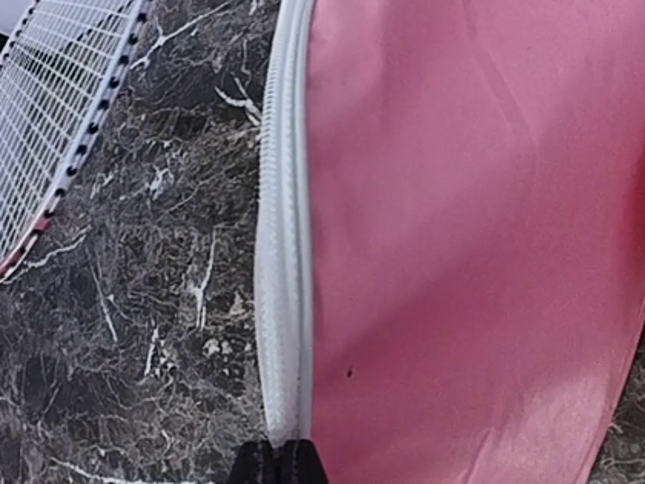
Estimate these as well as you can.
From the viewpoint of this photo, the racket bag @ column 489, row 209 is 20.7cm away.
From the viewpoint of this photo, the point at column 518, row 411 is 21.3cm away.
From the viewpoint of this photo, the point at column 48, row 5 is 27.4cm away.
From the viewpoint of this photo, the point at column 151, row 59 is 49.0cm away.
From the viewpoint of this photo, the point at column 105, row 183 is 49.2cm away.
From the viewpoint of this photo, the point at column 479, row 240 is 20.8cm away.
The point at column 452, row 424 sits 21.5cm from the camera.
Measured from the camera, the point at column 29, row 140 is 23.7cm away.
